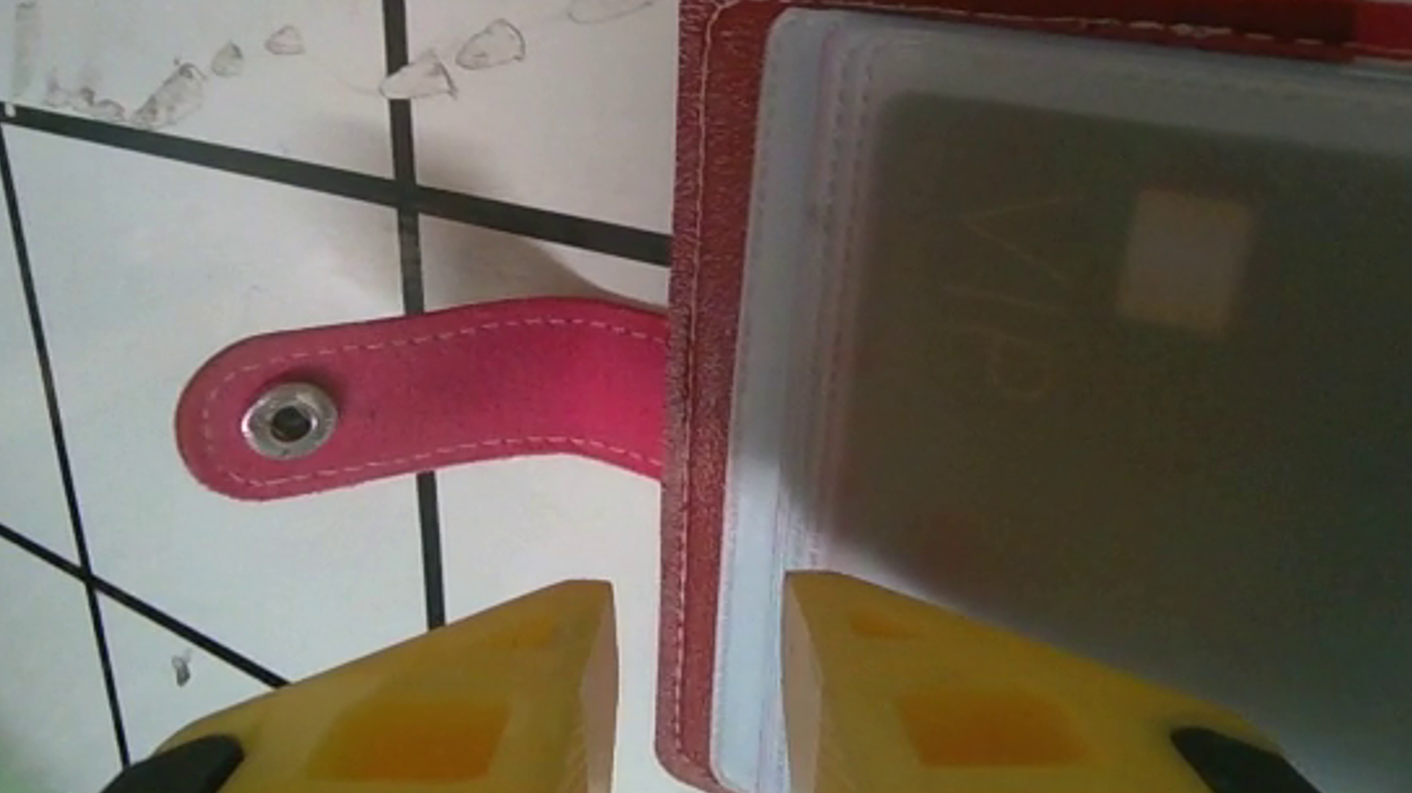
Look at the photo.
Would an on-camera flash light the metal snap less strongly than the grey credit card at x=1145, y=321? Yes
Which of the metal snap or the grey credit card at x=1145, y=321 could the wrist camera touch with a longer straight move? The metal snap
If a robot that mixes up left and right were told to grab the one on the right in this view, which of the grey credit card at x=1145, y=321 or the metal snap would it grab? The metal snap
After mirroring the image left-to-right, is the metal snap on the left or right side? Right
